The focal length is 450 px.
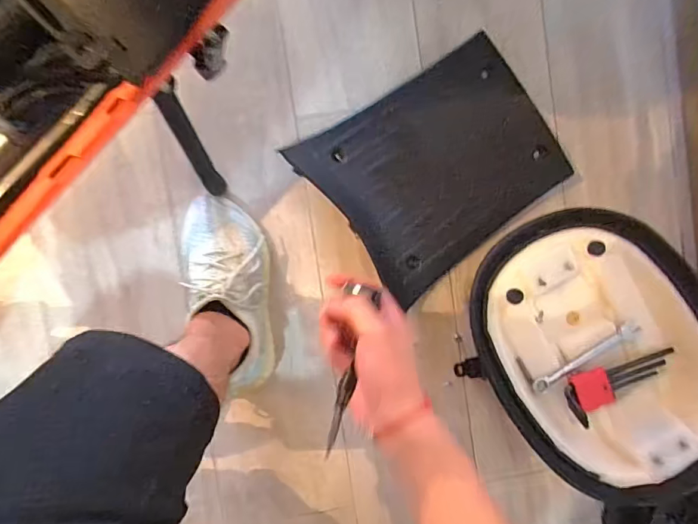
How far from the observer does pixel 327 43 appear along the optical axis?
669 millimetres

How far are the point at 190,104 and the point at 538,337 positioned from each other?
1.982 ft

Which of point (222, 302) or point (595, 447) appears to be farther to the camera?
point (595, 447)

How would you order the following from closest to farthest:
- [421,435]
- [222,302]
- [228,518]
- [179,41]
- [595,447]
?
[421,435], [179,41], [222,302], [595,447], [228,518]

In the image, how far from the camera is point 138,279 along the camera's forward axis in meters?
0.661

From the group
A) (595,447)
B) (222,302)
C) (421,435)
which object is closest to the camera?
(421,435)

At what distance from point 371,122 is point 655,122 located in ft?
1.433

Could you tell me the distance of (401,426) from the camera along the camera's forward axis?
33.2 centimetres

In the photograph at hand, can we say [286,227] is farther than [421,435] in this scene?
Yes

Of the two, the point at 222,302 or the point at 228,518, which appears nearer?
the point at 222,302

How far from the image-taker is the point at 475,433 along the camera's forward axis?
721 millimetres

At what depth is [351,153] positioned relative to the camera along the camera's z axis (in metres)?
0.657

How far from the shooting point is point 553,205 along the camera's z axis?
712 mm

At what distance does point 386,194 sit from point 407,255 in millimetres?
94

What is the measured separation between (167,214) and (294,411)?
13.77 inches

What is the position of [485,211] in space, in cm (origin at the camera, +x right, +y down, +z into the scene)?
(20.3, -7.5, 67.1)

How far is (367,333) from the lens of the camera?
350mm

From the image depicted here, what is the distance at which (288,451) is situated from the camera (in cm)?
69.7

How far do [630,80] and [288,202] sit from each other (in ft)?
1.756

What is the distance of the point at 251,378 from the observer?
2.035 ft

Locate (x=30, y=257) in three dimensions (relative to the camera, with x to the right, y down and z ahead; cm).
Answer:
(-47.6, -0.7, 67.5)

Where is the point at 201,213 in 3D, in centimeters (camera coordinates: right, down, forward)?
(-20.5, -6.7, 63.0)

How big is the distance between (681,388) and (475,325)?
28.3 centimetres
